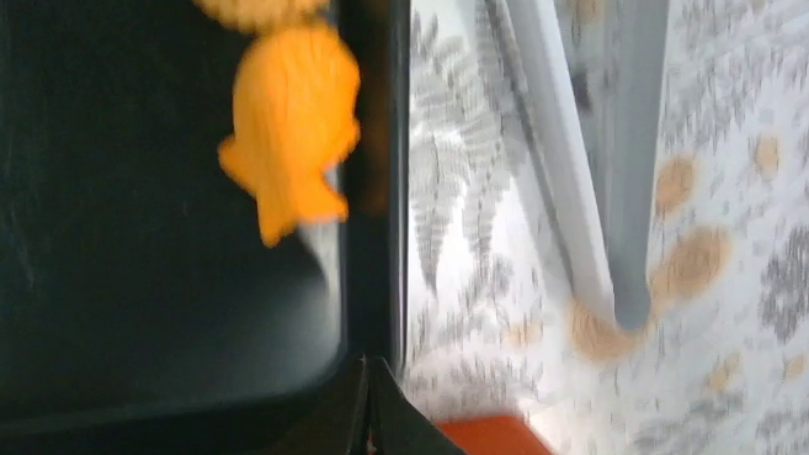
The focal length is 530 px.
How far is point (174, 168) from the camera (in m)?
0.161
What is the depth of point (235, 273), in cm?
17.7
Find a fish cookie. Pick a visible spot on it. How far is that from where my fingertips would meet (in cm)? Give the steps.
Where the fingertips would meet: at (371, 365), depth ≈ 14.9 cm
Fish cookie: at (292, 120), depth ≈ 14.9 cm
Forward = object depth - fingertip depth = 14.9 - 14.9 = 0.0 cm
Right of the fingertips ≈ -2.2 cm
Down from the fingertips ≈ -6.9 cm
Straight-line distance = √(forward² + right² + down²) = √(0.0² + (-2.2)² + (-6.9)²) = 7.2 cm
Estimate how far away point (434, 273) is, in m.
0.197
